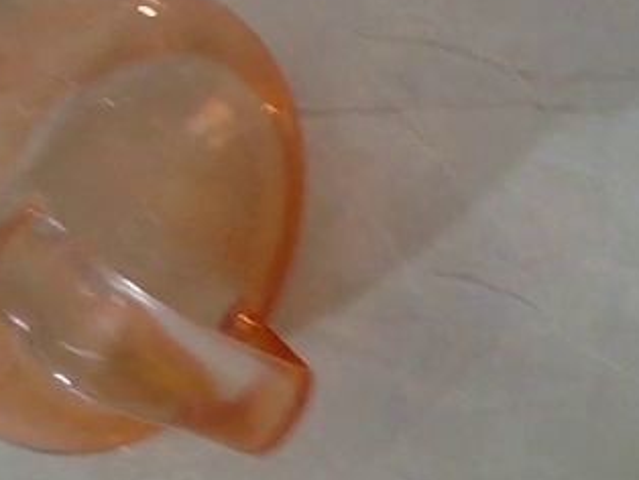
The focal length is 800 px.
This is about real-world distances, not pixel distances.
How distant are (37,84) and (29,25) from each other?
0.064 feet

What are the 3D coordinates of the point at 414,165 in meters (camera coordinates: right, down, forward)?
(0.018, -0.014, 0.159)

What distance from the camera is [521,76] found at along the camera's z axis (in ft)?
0.508

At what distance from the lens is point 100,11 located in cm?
20.8

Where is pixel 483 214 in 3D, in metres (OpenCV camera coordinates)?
(0.030, -0.004, 0.150)

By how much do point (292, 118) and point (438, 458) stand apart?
0.077m

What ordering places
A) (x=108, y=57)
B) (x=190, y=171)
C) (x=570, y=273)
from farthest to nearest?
(x=108, y=57)
(x=190, y=171)
(x=570, y=273)

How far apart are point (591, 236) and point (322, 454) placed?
0.207 ft

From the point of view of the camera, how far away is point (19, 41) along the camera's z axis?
218mm

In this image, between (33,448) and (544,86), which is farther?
(33,448)

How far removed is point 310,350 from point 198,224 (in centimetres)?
3.7

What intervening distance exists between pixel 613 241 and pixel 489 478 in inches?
1.82

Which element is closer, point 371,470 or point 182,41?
point 371,470

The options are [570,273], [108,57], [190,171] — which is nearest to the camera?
[570,273]

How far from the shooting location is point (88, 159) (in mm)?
186

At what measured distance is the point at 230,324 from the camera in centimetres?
16.3

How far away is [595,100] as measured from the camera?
148 mm

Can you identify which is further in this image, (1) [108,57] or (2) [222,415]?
(1) [108,57]

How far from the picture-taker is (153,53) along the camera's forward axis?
195 mm

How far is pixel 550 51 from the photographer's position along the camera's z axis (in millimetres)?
154

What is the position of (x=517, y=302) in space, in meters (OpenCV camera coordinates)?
(0.035, 0.011, 0.144)

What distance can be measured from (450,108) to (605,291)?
46 millimetres

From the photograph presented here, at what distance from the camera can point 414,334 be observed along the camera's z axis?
0.150m
